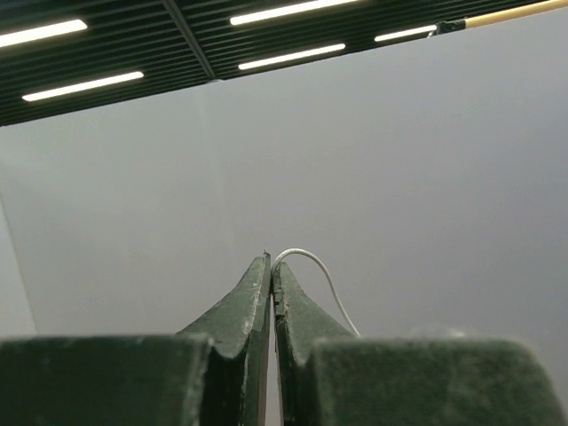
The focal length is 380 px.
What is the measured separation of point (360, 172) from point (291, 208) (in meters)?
0.140

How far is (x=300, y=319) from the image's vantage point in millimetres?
85

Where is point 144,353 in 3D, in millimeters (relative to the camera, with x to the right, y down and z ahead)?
(-12, 12, 32)

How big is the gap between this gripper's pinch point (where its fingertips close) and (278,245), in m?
0.558

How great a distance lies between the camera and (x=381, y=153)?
2.265ft

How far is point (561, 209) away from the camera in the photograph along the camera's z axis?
703 millimetres

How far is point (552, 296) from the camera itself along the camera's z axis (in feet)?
2.369

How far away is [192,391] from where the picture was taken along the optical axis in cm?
3.0

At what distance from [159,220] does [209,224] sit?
93 mm

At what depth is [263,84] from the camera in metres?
0.675

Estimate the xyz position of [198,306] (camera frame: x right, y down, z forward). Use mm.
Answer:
(-160, 175, 713)

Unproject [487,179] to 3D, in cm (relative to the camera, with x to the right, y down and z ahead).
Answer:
(36.8, -6.0, 69.6)

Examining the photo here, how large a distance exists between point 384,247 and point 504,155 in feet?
0.883

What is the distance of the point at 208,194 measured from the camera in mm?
694

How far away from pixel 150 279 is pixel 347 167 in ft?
1.363

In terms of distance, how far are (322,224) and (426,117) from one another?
0.264 m

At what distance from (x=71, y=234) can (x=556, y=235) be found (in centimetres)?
89.2

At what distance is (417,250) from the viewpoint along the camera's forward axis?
0.710m

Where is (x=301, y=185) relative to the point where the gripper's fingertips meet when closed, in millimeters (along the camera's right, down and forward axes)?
(36, -68, 545)

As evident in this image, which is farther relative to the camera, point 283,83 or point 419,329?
point 419,329

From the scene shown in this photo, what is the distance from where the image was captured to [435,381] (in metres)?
0.031

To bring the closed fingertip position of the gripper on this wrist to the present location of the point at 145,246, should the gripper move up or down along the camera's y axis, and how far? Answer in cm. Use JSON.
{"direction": "down", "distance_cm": 4.2}

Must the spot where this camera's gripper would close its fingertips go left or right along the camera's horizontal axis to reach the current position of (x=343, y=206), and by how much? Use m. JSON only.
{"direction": "right", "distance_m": 0.111}

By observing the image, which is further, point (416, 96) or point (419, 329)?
point (419, 329)
